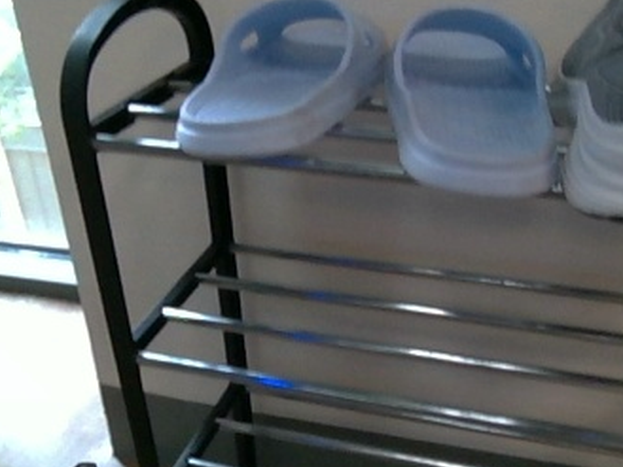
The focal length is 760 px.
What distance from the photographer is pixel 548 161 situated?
1.232ft

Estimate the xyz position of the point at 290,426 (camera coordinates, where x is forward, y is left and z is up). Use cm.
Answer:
(79.5, 2.2, -20.7)

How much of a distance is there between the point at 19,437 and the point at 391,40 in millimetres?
961

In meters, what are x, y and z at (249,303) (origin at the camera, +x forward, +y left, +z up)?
(0.705, 0.057, -0.066)

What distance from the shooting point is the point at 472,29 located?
462 mm

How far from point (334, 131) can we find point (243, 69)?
2.65 inches

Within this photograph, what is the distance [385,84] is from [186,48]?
18.4 cm

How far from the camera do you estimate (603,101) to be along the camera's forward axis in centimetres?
34.2

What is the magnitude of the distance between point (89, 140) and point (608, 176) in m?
0.283

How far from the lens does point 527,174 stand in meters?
0.374

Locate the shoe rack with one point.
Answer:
(453, 426)

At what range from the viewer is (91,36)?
0.430 metres

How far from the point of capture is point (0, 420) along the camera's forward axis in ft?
4.065

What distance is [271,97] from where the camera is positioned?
17.30 inches

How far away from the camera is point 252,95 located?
444 mm
